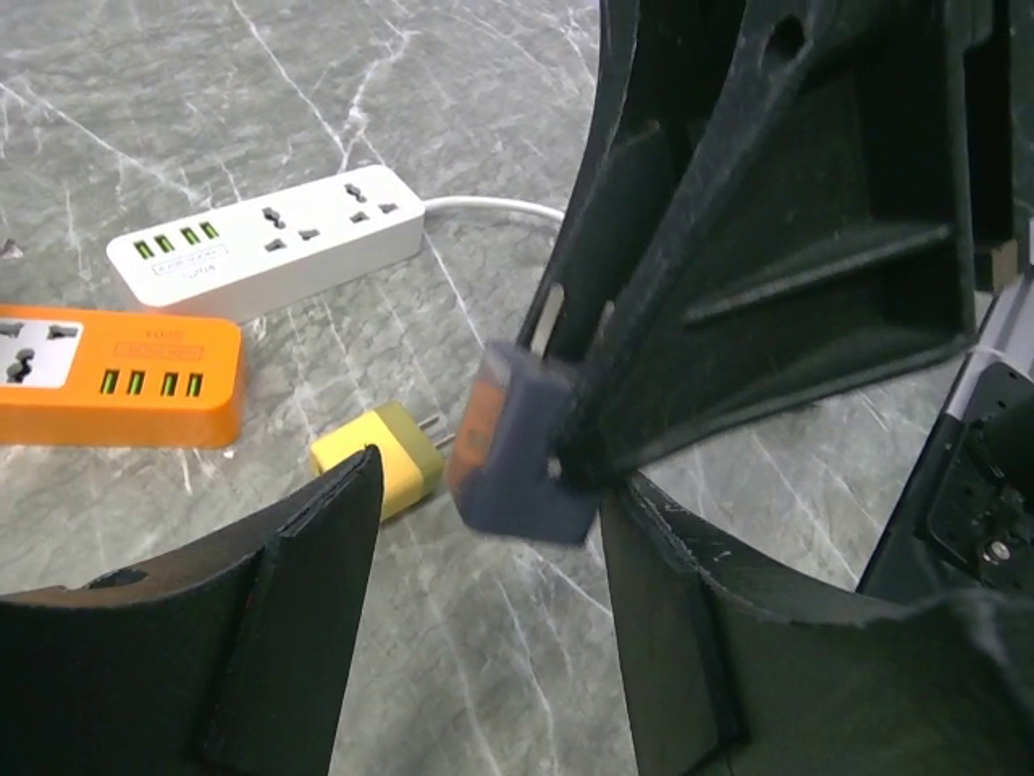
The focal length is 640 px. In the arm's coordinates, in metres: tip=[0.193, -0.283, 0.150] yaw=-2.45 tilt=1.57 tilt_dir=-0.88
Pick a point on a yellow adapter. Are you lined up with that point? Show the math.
Yellow adapter: at (414, 461)
Where the gripper would land if it went straight down: (489, 467)
Offset right in the picture ≈ -0.012 m
Offset up in the picture ≈ 0.066 m
Picture right, in the arm's axes = (cos(yaw), sin(yaw)) = (cos(-2.45), sin(-2.45)) = (-0.770, -0.638)
Picture up, in the arm's axes = (-sin(yaw), cos(yaw)) = (0.638, -0.770)
Move = offset right × picture right + offset up × picture up = -0.012 × (-0.770, -0.638) + 0.066 × (0.638, -0.770) = (0.051, -0.043) m
Target = tip + move = (0.193, -0.283) + (0.051, -0.043) = (0.244, -0.326) m
Distance to move = √(0.051² + (-0.043)²) = 0.067 m
Lined up (within 0.02 m)? 0.067 ≥ 0.02, so no
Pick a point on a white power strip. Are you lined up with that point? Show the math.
White power strip: at (243, 259)
Where the gripper would land if it went straight down: (489, 467)
Offset right in the picture ≈ -0.107 m
Offset up in the picture ≈ 0.160 m
Picture right, in the arm's axes = (cos(yaw), sin(yaw)) = (cos(-2.45), sin(-2.45)) = (-0.770, -0.638)
Picture up, in the arm's axes = (-sin(yaw), cos(yaw)) = (0.638, -0.770)
Move = offset right × picture right + offset up × picture up = -0.107 × (-0.770, -0.638) + 0.160 × (0.638, -0.770) = (0.184, -0.055) m
Target = tip + move = (0.193, -0.283) + (0.184, -0.055) = (0.377, -0.338) m
Distance to move = √(0.184² + (-0.055)²) = 0.192 m
Lined up (within 0.02 m)? 0.192 ≥ 0.02, so no
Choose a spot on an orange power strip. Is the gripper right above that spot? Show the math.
Orange power strip: at (91, 375)
Where the gripper would land if it went straight down: (489, 467)
Offset right in the picture ≈ -0.143 m
Offset up in the picture ≈ 0.080 m
Picture right, in the arm's axes = (cos(yaw), sin(yaw)) = (cos(-2.45), sin(-2.45)) = (-0.770, -0.638)
Picture up, in the arm's axes = (-sin(yaw), cos(yaw)) = (0.638, -0.770)
Move = offset right × picture right + offset up × picture up = -0.143 × (-0.770, -0.638) + 0.080 × (0.638, -0.770) = (0.161, 0.030) m
Target = tip + move = (0.193, -0.283) + (0.161, 0.030) = (0.354, -0.253) m
Distance to move = √(0.161² + 0.030²) = 0.164 m
Lined up (within 0.02 m)? 0.164 ≥ 0.02, so no
